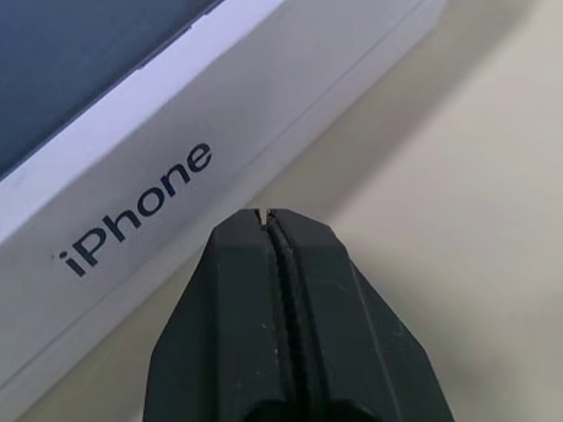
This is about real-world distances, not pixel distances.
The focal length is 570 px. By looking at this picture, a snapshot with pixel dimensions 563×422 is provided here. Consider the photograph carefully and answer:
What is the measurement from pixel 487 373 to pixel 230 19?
7.4 centimetres

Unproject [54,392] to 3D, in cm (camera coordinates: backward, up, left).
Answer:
(-10.4, -3.4, 4.3)

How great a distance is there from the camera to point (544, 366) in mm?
105

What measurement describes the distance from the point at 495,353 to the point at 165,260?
6.1 centimetres

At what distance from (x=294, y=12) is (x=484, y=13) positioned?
7.1 centimetres

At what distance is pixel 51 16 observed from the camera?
91 millimetres

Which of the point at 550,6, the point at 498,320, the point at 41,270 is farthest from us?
the point at 550,6

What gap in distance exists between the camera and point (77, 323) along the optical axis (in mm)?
96

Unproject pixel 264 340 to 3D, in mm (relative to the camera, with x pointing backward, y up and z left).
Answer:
(-64, -14, 2)

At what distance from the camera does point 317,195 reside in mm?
125

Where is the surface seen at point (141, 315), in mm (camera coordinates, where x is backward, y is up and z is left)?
(-110, -21, 27)

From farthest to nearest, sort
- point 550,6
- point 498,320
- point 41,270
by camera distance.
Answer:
point 550,6 → point 498,320 → point 41,270

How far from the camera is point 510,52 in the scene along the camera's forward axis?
5.41 inches

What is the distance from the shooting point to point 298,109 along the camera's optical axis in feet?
0.359

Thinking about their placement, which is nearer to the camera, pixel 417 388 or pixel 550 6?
pixel 417 388

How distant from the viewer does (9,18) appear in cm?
9.2

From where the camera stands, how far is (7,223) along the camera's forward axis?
0.243 ft

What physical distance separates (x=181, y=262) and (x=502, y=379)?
61 millimetres

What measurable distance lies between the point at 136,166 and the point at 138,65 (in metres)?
0.015

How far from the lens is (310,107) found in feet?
0.370

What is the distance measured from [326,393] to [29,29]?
0.241 ft

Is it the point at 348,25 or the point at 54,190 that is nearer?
the point at 54,190
